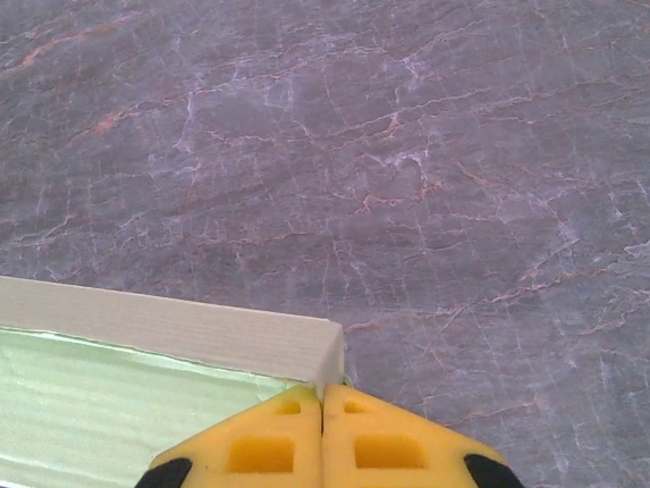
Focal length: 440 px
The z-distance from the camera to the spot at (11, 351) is 12 centimeters.
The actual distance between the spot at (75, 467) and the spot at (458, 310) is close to 16 centimeters.
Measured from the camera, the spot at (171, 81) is 31 centimeters away.
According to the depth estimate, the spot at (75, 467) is 12 centimeters from the camera.
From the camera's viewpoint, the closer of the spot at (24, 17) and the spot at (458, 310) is the spot at (458, 310).
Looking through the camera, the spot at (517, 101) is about 25 centimeters away.
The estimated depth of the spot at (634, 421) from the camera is 18 centimeters.
